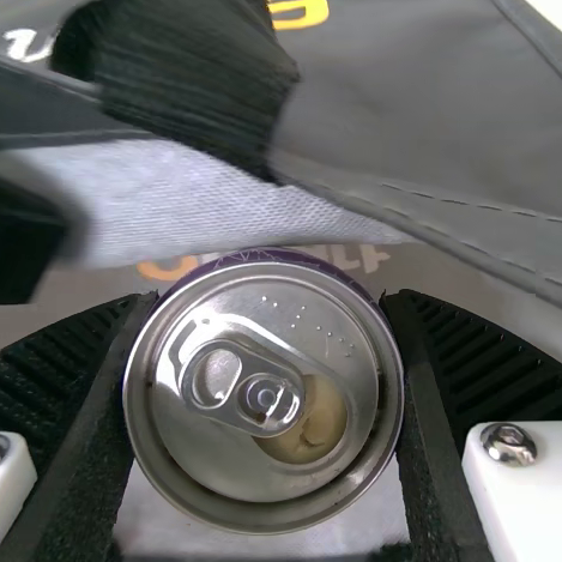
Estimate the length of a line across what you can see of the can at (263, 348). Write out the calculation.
Real size ≈ 5.6 cm
Endpoints: (263, 248), (263, 533)
Apparent size = 533 − 248 = 285 px
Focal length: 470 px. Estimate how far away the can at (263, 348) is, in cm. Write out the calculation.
Distance = focal length × real size / apparent size = 470 × 5.6 / 285 = 9.2 cm
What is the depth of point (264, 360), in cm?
8.9
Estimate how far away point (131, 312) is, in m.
0.106
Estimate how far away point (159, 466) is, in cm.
9.3
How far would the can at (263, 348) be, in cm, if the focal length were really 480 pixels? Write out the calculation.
Distance = focal length × real size / apparent size = 480 × 5.6 / 285 = 9.4 cm
